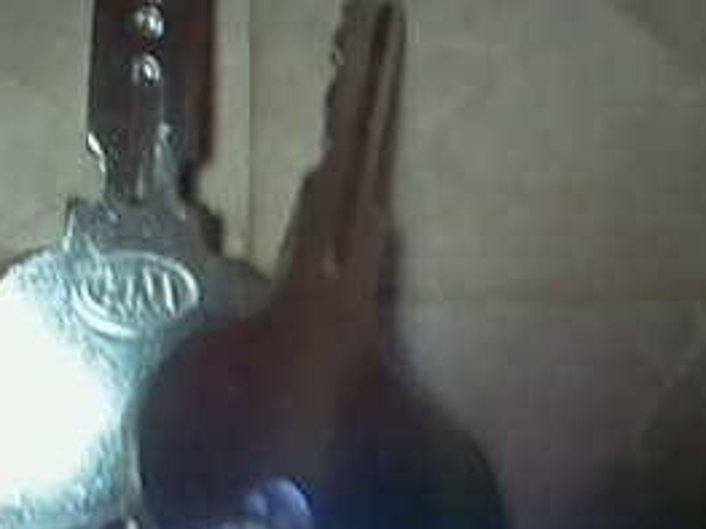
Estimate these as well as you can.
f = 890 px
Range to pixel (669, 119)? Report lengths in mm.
75 millimetres
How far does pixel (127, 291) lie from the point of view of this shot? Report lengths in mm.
69 millimetres
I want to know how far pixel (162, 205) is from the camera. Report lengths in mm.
72 millimetres
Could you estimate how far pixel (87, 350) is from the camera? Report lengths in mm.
68 millimetres
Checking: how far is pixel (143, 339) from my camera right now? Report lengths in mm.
68 millimetres
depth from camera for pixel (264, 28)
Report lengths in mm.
75 millimetres
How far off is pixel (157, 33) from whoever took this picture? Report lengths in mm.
75 millimetres
